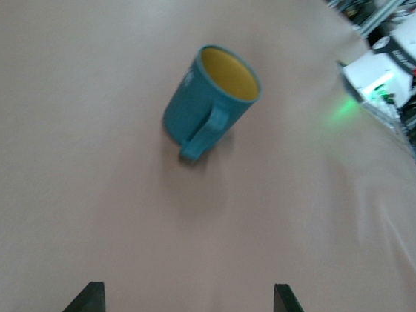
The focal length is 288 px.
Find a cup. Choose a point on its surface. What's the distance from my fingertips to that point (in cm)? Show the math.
Where the fingertips would meet: at (190, 289), depth ≈ 16.4 cm
Cup: at (210, 100), depth ≈ 28.3 cm
Forward = object depth - fingertip depth = 28.3 - 16.4 = 11.9 cm
Right of the fingertips ≈ 1.2 cm
Down from the fingertips ≈ -14.2 cm
Distance = √(forward² + right² + down²) = √(11.9² + 1.2² + (-14.2)²) = 18.6 cm
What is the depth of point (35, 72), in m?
0.290
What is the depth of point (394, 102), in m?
0.796
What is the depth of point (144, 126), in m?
0.331
